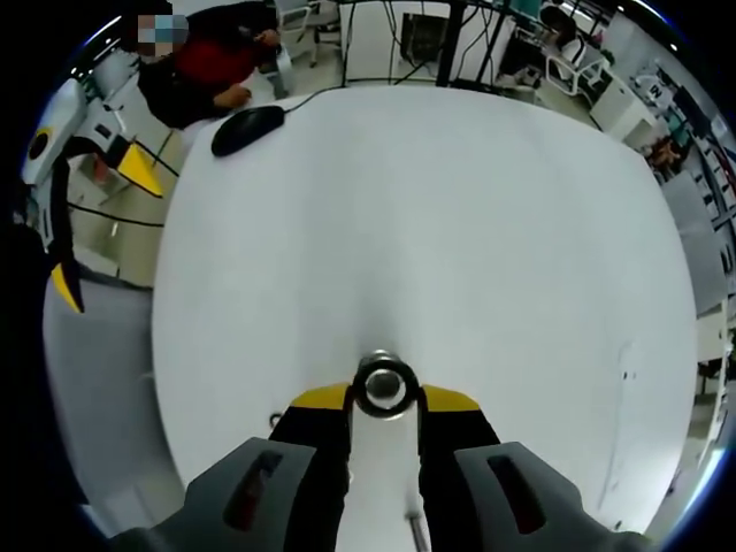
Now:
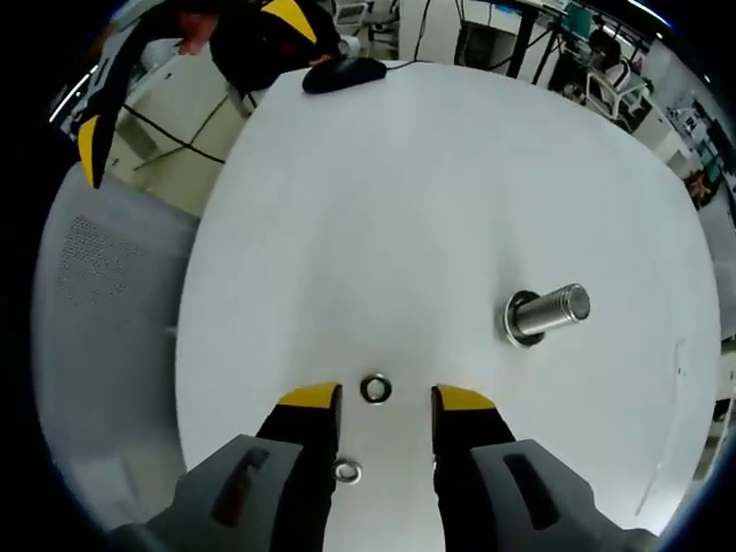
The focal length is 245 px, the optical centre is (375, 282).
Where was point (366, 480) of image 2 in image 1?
hidden
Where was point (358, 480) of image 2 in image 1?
hidden
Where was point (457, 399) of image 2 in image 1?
on the gripper
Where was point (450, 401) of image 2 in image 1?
on the gripper
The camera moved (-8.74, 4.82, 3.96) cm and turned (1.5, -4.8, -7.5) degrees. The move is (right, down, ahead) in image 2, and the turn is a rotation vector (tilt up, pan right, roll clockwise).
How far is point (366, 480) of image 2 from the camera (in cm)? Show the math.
In image 1: hidden, so can't triangulate
Estimated depth ≈ 12.0 cm
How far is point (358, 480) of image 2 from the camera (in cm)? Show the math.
In image 1: hidden, so can't triangulate
Estimated depth ≈ 12.0 cm
